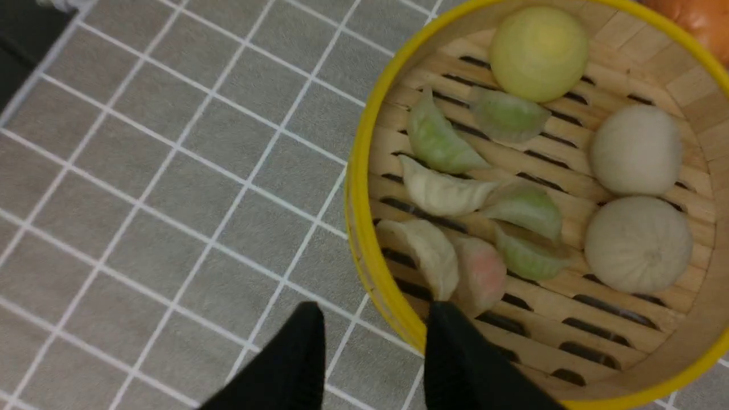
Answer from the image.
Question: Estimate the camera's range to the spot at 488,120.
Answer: 286 millimeters

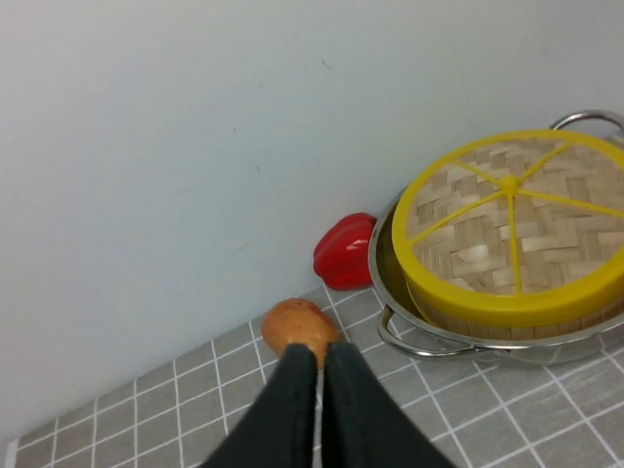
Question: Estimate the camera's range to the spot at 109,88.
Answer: 488 millimeters

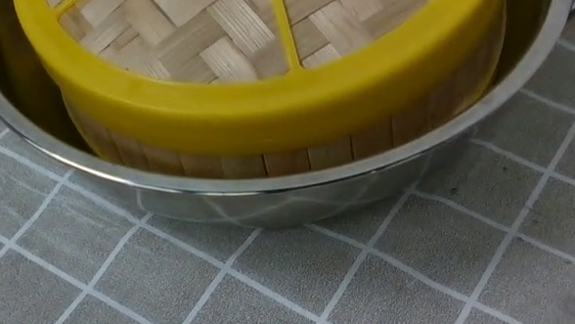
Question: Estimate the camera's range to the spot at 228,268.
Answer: 391 millimeters

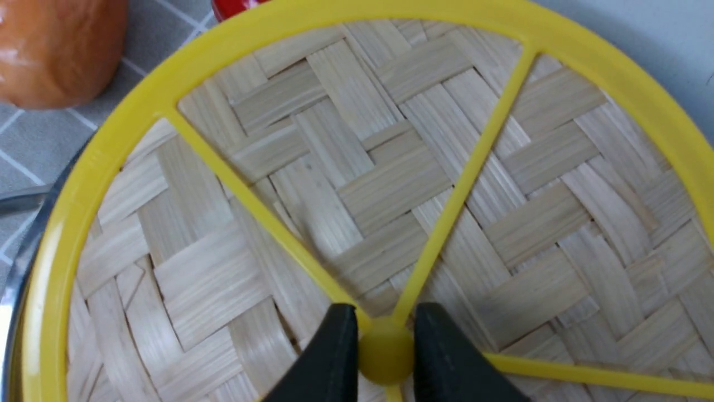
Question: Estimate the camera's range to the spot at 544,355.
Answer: 126 millimeters

